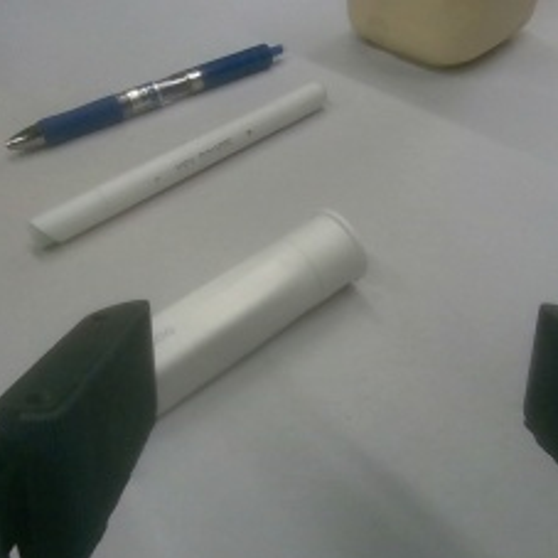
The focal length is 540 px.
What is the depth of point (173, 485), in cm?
14.3
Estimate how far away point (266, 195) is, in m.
0.221
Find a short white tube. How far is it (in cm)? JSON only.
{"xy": [210, 328], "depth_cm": 15.6}
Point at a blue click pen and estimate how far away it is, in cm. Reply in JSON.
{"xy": [153, 94], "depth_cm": 26.1}
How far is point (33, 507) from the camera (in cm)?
6.5
